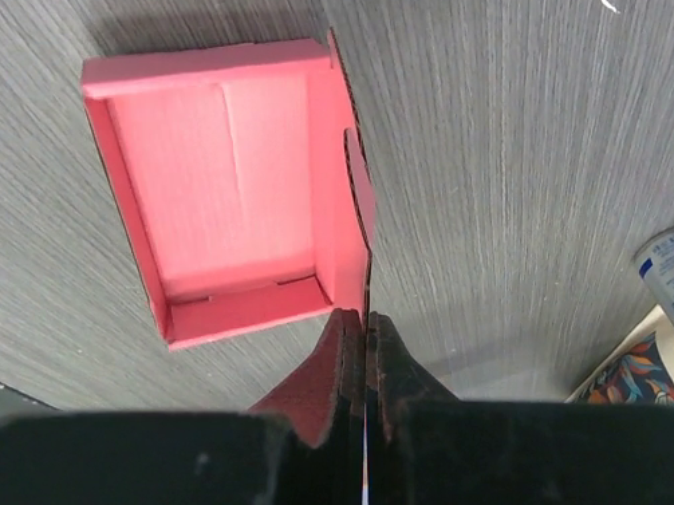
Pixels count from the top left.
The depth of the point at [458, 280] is 36.1 centimetres.
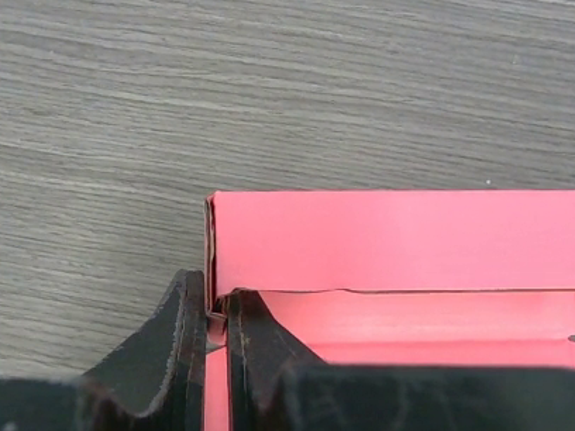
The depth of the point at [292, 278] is 10.9 centimetres.
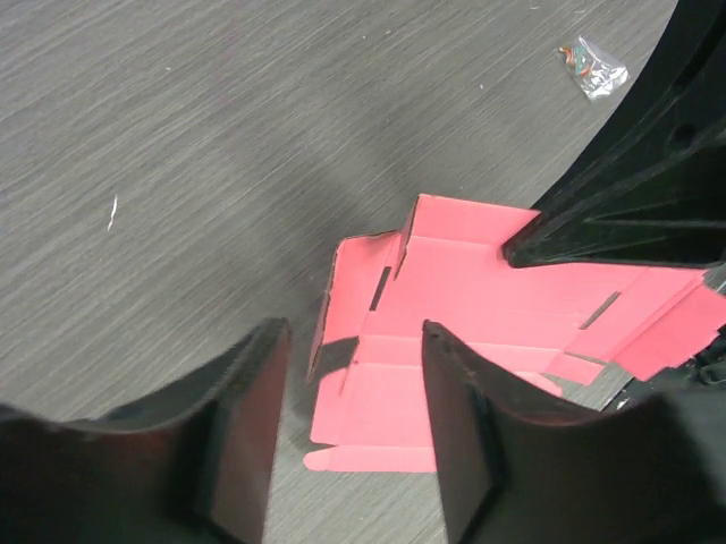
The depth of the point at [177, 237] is 31.7 centimetres.
